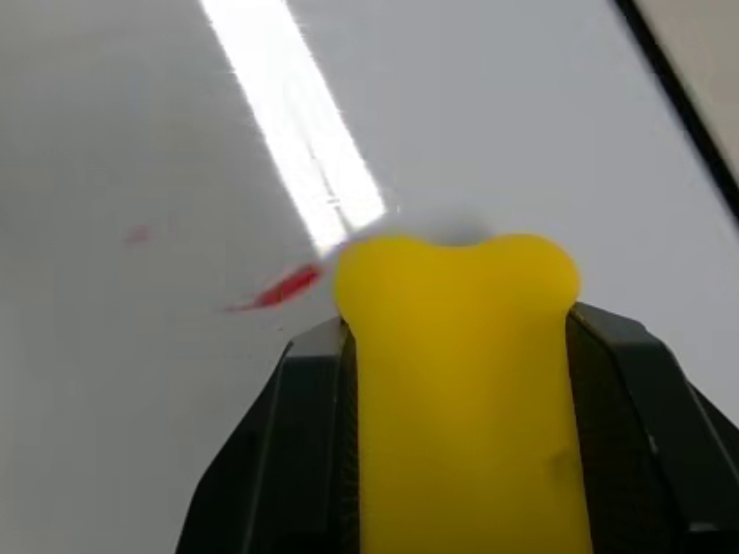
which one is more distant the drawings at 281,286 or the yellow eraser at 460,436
the drawings
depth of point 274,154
about 0.113 metres
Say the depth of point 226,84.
about 0.114 metres
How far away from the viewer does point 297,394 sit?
about 0.074 metres
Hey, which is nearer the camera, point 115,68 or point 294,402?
point 294,402
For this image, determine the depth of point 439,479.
about 0.080 metres
